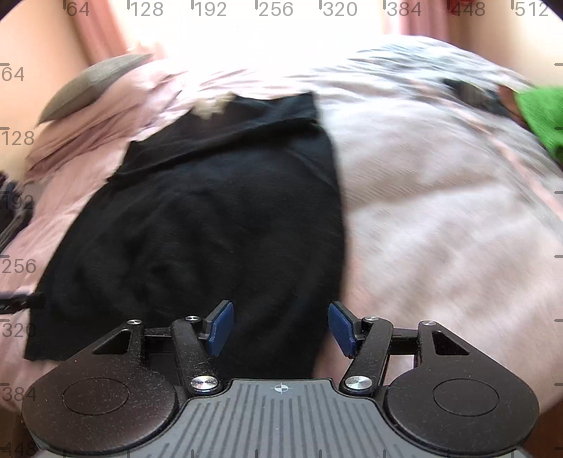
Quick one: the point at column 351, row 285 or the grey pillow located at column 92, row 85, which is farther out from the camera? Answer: the grey pillow located at column 92, row 85
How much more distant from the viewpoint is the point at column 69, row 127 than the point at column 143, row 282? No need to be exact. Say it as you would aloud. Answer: forty-five centimetres
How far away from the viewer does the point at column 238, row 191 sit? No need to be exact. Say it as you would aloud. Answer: twenty-six centimetres
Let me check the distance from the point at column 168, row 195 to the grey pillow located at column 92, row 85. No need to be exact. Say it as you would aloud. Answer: seventy-two centimetres
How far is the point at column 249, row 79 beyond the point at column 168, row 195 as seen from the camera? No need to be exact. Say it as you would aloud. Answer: forty centimetres
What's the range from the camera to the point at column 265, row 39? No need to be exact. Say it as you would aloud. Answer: one hundred fifty centimetres
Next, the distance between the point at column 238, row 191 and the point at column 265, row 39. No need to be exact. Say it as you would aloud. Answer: one hundred eighty-eight centimetres
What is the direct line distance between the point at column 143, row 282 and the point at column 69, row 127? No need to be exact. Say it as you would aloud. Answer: ninety centimetres
